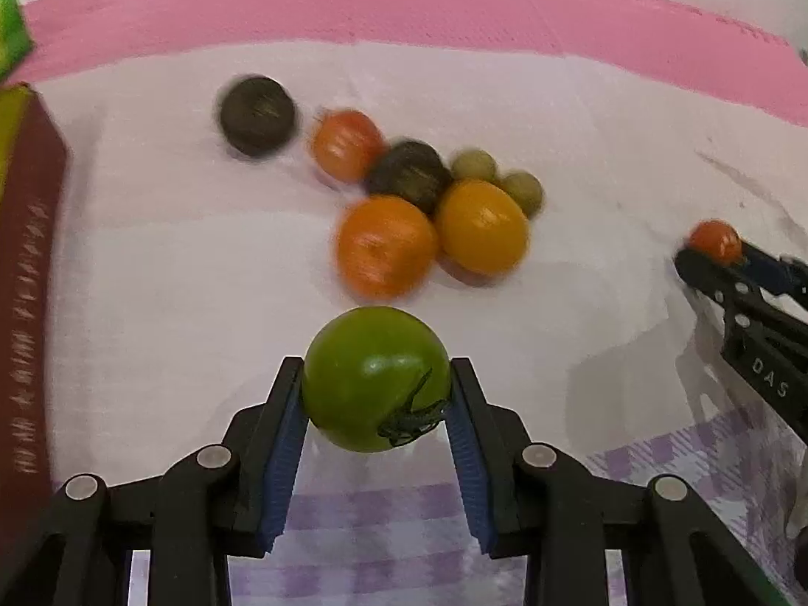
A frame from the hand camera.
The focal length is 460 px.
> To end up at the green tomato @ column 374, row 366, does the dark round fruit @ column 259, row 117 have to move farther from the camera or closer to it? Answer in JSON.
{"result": "closer"}
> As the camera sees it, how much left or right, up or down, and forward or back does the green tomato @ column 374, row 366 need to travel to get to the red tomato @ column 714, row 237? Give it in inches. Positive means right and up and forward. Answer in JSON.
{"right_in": 7, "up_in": 1, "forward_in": 3}
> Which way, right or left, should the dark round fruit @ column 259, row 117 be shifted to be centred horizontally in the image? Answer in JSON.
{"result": "right"}
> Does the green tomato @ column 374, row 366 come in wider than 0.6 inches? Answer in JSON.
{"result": true}
